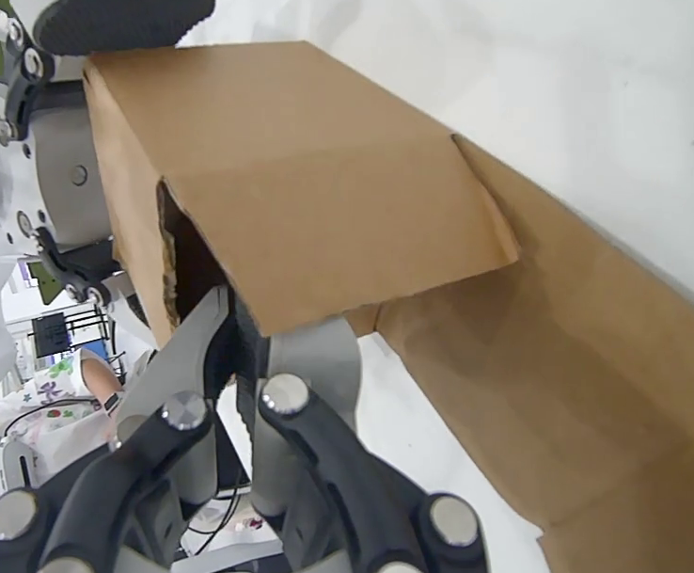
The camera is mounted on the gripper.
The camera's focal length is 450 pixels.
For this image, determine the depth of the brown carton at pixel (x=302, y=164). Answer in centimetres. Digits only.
10.5

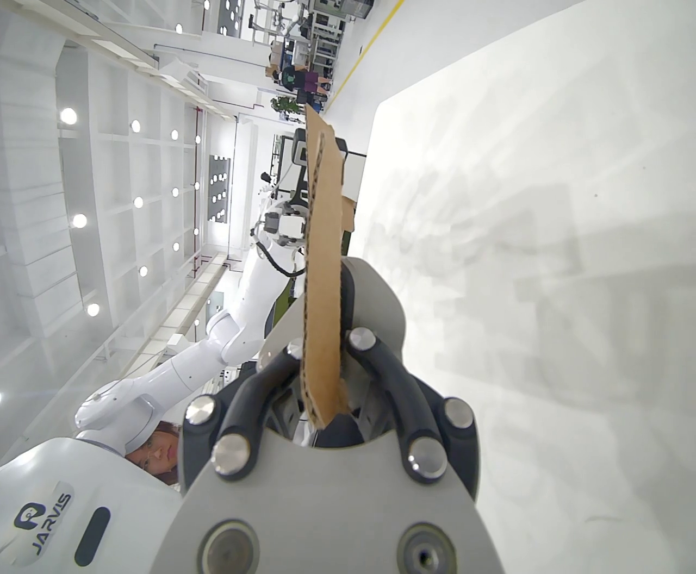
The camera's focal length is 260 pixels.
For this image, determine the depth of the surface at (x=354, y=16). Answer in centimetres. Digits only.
338.3

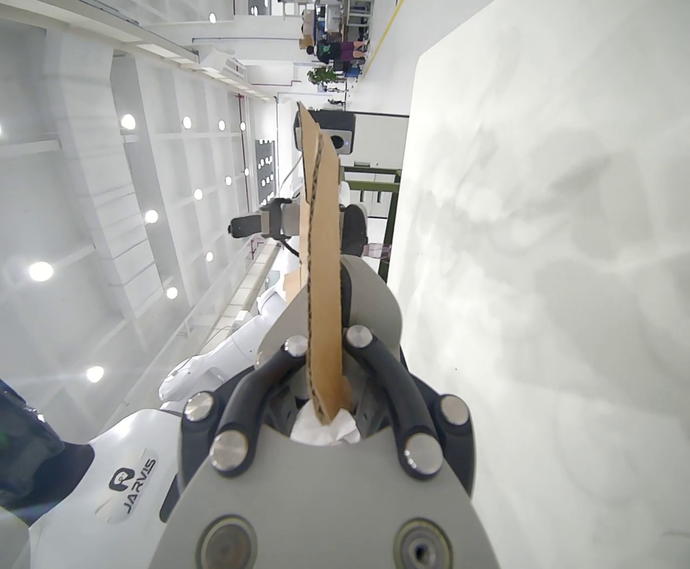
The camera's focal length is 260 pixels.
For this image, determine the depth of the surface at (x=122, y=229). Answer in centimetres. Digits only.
421.4

